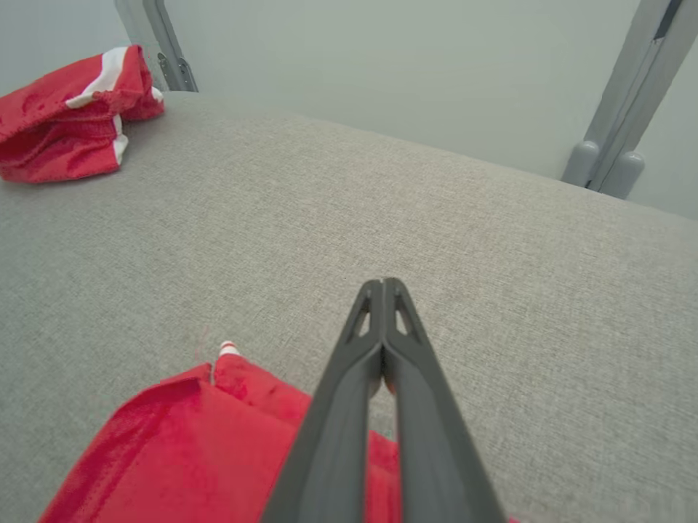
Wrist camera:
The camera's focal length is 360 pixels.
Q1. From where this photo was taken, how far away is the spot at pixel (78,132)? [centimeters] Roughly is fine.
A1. Close to 33 cm.

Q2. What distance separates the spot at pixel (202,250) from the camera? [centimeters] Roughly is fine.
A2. 26 cm from the camera.

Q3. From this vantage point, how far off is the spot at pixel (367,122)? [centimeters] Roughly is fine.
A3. The spot at pixel (367,122) sits about 77 cm away.

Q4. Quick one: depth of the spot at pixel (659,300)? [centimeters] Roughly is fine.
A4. Looks like 20 cm.

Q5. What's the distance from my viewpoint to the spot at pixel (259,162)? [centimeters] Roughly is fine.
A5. Looks like 33 cm.

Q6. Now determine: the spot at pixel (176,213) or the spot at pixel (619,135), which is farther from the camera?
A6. It's the spot at pixel (619,135).

